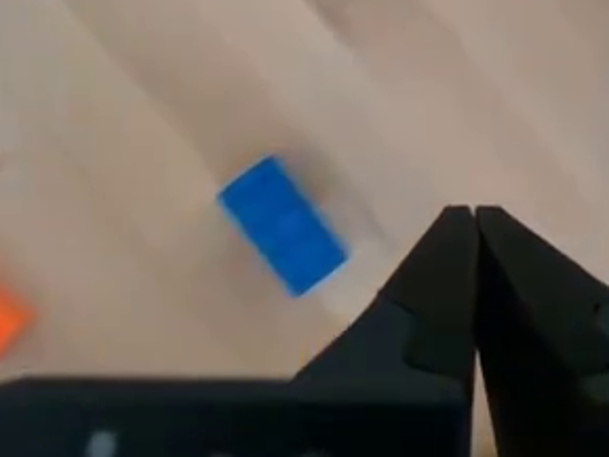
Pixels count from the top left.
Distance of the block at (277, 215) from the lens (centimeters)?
33.2 centimeters.

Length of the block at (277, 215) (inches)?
2.5 inches.

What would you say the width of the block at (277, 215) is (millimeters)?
33 millimeters.

